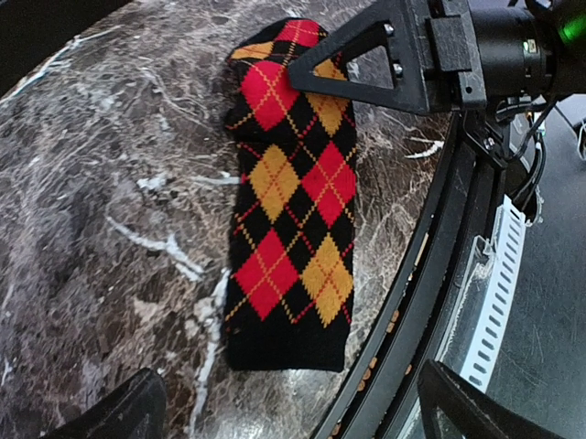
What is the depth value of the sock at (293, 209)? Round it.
roughly 8 inches
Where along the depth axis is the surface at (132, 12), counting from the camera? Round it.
roughly 9 inches
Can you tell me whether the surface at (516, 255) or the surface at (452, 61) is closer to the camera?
the surface at (452, 61)
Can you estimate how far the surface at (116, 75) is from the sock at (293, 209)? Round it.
roughly 7 inches
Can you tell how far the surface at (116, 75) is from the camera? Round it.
roughly 8 inches
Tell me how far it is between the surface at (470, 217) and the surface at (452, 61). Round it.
roughly 7 inches
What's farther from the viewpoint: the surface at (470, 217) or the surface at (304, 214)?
the surface at (470, 217)
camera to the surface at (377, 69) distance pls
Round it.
roughly 11 inches
